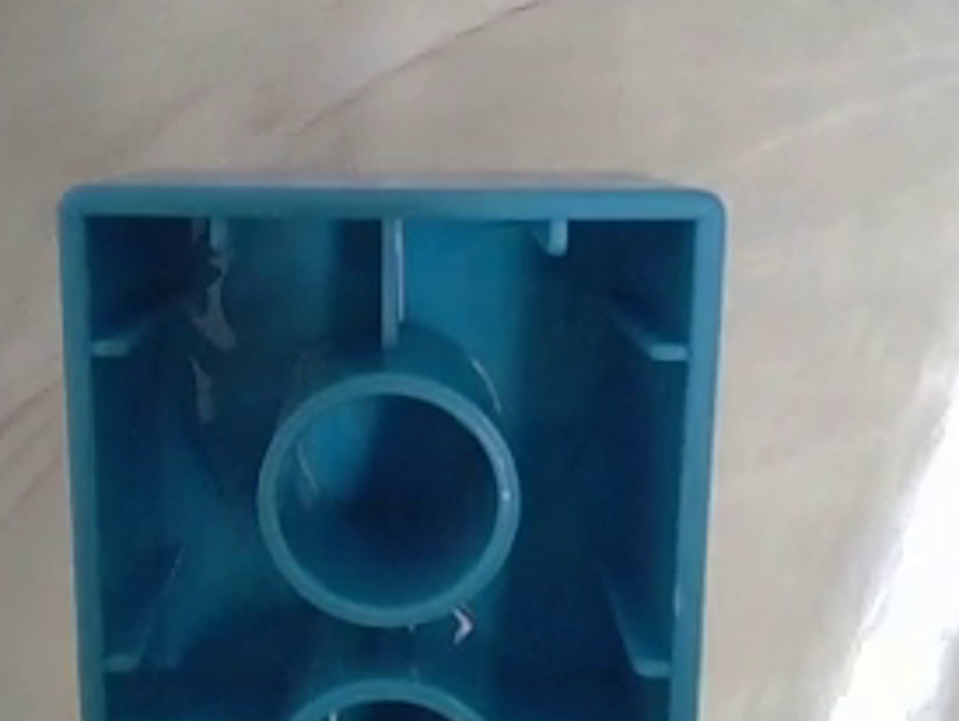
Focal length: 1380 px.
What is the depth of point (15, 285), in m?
0.135
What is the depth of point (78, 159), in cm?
13.4
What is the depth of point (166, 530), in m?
0.077
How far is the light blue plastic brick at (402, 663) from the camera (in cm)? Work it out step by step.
True span ≈ 3.1 cm
Opposite edges: (82, 663), (698, 663)
Span in the image = 698 - 82 = 616 px
Distance from the camera = focal length × true span / span in the image = 1380 × 3.1 / 616 = 6.9 cm
